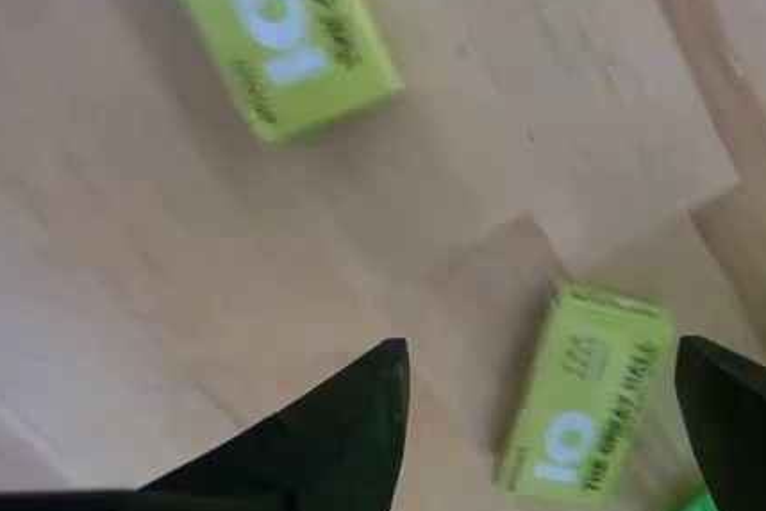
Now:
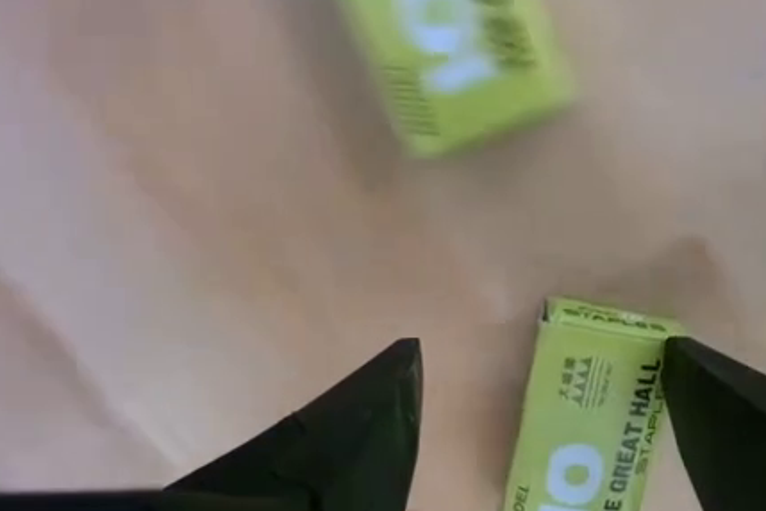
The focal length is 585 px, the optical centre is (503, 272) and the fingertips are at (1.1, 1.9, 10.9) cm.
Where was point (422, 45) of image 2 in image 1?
[258, 40]
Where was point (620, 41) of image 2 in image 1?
[446, 38]
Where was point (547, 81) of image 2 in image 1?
[376, 74]
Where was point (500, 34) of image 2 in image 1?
[331, 31]
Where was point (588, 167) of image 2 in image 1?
[425, 151]
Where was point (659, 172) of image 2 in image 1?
[488, 156]
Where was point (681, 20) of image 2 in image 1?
[496, 20]
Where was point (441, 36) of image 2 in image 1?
[276, 32]
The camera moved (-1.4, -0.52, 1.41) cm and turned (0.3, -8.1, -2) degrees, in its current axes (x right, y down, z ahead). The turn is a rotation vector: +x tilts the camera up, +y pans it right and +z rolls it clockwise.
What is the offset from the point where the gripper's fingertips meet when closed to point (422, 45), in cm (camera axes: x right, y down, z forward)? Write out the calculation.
In image 1: (258, 40)
Lens distortion: small
Corrected for the turn = (258, 40) rotated by (-0.3, 8.1, 2) degrees = (358, 47)
Parallax in x = 358 - 422 = -64 px
Pixels from centre = 358 - 503 = -145 px
Depth = (focal length × move right - pixels from centre × move ahead) / parallax = (585 × (-1.4) - (-145) × 1.41) / (-64) = (-819 - (-204.45)) / (-64) = -614.55 / (-64) = 9.6 cm
Right of the camera = (x - centre x) × depth / focal length = (422 - 503) × 9.6 / 585 = -1.3 cm
Down from the camera = (y - centre y) × depth / focal length = (45 - 272) × 9.6 / 585 = -3.7 cm
Offset = (right, down, depth) - fingertips = (-1.3, -3.7, 9.6) - (1.1, 1.9, 10.9) = (-2.4, -5.6, -1.3) cm
Between the fingers? no
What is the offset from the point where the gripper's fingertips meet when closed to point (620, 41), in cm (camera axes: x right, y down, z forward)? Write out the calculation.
In image 1: (446, 38)
Lens distortion: small
Corrected for the turn = (446, 38) rotated by (-0.3, 8.1, 2) degrees = (537, 42)
Parallax in x = 537 - 620 = -83 px
Pixels from centre = 537 - 503 = 34 px
Depth = (focal length × move right - pixels from centre × move ahead) / parallax = (585 × (-1.4) - 34 × 1.41) / (-83) = (-819 - 47.94) / (-83) = -866.94 / (-83) = 10.4 cm
Right of the camera = (x - centre x) × depth / focal length = (620 - 503) × 10.4 / 585 = 2.1 cm
Down from the camera = (y - centre y) × depth / focal length = (41 - 272) × 10.4 / 585 = -4.1 cm
Offset = (right, down, depth) - fingertips = (2.1, -4.1, 10.4) - (1.1, 1.9, 10.9) = (1.0, -6.0, -0.5) cm
Between the fingers? no
